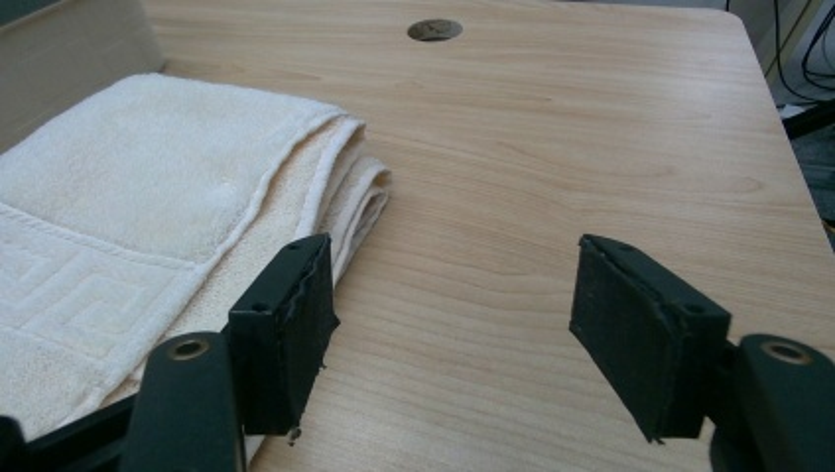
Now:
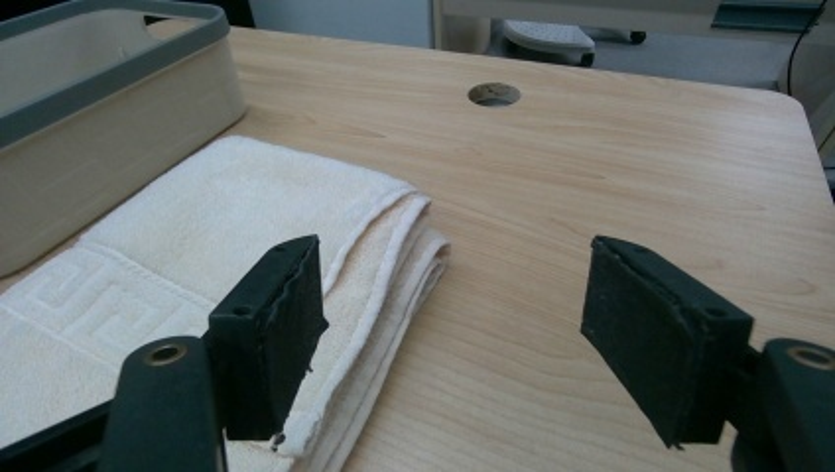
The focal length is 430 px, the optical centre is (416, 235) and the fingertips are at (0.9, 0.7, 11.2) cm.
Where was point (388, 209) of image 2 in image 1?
[316, 132]
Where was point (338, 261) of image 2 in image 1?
[262, 188]
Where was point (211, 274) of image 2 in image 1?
[115, 216]
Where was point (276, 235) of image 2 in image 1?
[191, 169]
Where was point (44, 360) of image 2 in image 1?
out of view
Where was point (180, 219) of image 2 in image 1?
[73, 160]
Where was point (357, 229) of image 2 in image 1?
[281, 153]
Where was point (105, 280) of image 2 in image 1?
out of view
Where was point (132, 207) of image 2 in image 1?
[15, 153]
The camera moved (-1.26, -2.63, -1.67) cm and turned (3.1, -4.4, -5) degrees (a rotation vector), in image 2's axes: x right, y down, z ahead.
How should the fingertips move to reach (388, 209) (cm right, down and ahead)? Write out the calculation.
Match in image 1: (316, 132)
Lens distortion: small
With the camera's turn undone = (316, 132) rotated by (-3.1, 4.4, 5) degrees = (359, 151)
Shift in y = 151 - 209 = -58 px
Pixels from centre = 151 - 235 = -84 px
Depth = (focal length * move down - pixels from centre * move ahead) / shift = (430 * (-2.63) - (-84) * (-1.67)) / (-58) = (-1130.9 - 140.28) / (-58) = -1271.18 / (-58) = 21.9 cm
Right of the camera = (x - centre x) * depth / focal length = (388 - 416) * 21.9 / 430 = -1.4 cm
Down from the camera = (y - centre y) * depth / focal length = (209 - 235) * 21.9 / 430 = -1.3 cm
Offset = (right, down, depth) - fingertips = (-1.4, -1.3, 21.9) - (0.9, 0.7, 11.2) = (-2.3, -2.0, 10.7) cm
Between the fingers? no
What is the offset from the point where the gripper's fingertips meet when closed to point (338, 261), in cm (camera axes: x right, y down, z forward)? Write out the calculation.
Match in image 1: (262, 188)
Lens distortion: small
With the camera's turn undone = (262, 188) rotated by (-3.1, 4.4, 5) degrees = (302, 201)
Shift in y = 201 - 261 = -60 px
Pixels from centre = 201 - 235 = -34 px
Depth = (focal length * move down - pixels from centre * move ahead) / shift = (430 * (-2.63) - (-34) * (-1.67)) / (-60) = (-1130.9 - 56.78) / (-60) = -1187.68 / (-60) = 19.8 cm
Right of the camera = (x - centre x) * depth / focal length = (338 - 416) * 19.8 / 430 = -3.6 cm
Down from the camera = (y - centre y) * depth / focal length = (261 - 235) * 19.8 / 430 = 1.2 cm
Offset = (right, down, depth) - fingertips = (-3.6, 1.2, 19.8) - (0.9, 0.7, 11.2) = (-4.5, 0.5, 8.6) cm
Between the fingers? no
